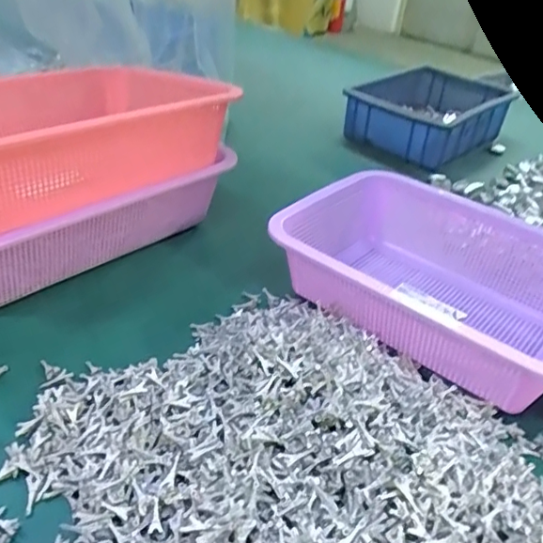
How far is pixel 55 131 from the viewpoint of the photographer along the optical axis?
0.377 m

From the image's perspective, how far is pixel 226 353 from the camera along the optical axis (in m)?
0.384

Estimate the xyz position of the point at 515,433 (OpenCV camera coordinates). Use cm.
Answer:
(17.3, 11.5, 38.4)

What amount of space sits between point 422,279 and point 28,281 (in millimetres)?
365

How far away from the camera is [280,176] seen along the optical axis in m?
0.782

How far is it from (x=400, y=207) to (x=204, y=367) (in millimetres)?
306

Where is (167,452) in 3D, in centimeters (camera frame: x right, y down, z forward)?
(-6.3, 11.0, 33.0)

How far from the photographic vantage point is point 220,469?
312mm

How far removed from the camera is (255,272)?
1.748 feet

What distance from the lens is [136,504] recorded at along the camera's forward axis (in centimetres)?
30.3

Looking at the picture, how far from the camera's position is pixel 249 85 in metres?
0.822

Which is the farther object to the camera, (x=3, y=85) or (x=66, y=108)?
(x=66, y=108)

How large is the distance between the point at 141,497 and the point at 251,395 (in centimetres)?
8.6

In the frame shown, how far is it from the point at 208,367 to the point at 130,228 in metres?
0.174

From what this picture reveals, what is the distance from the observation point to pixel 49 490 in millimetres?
318

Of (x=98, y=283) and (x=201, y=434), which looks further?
(x=98, y=283)

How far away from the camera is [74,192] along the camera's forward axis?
1.580 feet

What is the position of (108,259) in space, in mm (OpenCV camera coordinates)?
(-153, -11, 508)

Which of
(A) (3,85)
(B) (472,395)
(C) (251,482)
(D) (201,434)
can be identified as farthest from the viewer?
(A) (3,85)

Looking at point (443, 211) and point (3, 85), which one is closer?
point (3, 85)

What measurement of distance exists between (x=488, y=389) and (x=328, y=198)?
0.727ft

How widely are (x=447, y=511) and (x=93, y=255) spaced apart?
1.168 ft

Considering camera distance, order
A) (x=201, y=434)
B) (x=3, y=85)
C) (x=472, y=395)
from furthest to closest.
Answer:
(x=3, y=85) > (x=472, y=395) > (x=201, y=434)
